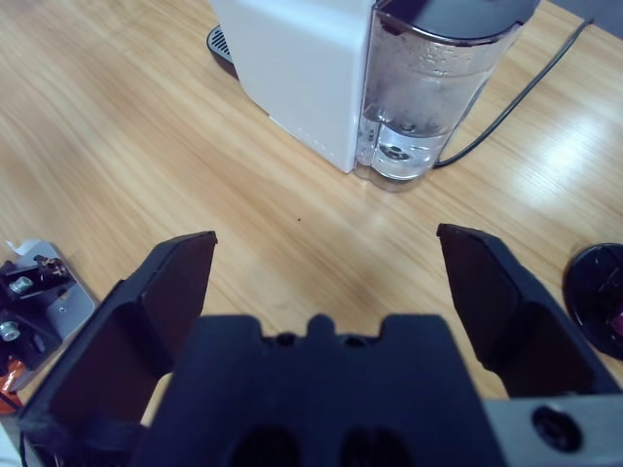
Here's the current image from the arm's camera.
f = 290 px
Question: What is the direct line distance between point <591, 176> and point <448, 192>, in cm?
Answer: 15.8 cm.

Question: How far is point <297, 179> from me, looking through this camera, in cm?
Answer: 32.0 cm.

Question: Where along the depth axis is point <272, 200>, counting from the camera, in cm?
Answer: 31.2 cm.

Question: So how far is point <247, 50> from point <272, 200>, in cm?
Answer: 14.5 cm.

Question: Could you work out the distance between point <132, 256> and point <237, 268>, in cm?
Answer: 11.1 cm.

